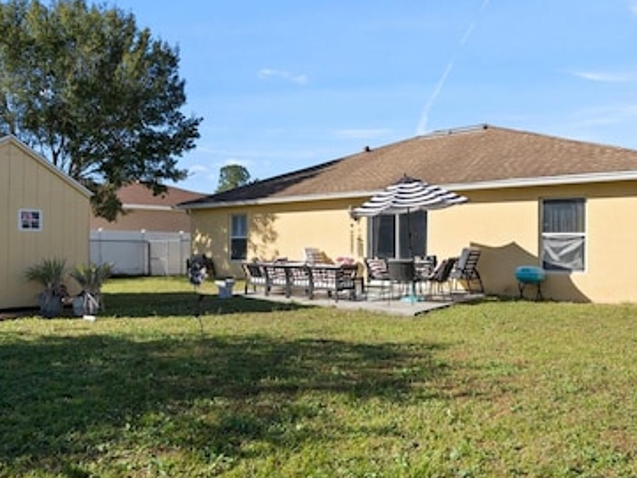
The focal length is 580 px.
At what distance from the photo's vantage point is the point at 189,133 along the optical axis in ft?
81.4

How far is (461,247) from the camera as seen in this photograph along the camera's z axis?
14.9 m

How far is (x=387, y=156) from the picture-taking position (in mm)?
19514

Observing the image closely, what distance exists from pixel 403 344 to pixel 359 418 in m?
3.45

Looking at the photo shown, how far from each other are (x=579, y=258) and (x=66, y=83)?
1828 centimetres

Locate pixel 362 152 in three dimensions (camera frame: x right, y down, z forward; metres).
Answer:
(1.65, -3.21, 21.56)

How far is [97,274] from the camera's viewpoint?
1187 centimetres

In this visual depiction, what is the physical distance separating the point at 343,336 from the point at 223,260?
12.3m

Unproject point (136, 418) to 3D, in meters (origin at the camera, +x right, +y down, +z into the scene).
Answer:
(-1.53, 1.52, 4.90)

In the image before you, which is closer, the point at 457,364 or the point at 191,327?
the point at 457,364

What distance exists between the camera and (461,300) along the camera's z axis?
1329 centimetres

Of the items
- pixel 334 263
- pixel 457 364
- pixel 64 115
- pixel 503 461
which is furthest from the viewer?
pixel 64 115

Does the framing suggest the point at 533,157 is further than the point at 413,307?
Yes

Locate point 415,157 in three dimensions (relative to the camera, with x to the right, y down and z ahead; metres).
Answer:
(3.07, -2.55, 18.25)

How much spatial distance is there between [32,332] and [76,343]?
1.55 metres

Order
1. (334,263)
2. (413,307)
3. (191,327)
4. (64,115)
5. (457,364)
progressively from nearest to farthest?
(457,364), (191,327), (413,307), (334,263), (64,115)

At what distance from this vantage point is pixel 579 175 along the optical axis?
12700 mm

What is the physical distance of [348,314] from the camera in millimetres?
11400

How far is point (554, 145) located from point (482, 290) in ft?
14.8

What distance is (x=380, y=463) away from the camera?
398 centimetres

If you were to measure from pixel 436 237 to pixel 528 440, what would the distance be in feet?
36.6

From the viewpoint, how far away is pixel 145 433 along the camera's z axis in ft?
15.0

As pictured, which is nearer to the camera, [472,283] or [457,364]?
[457,364]
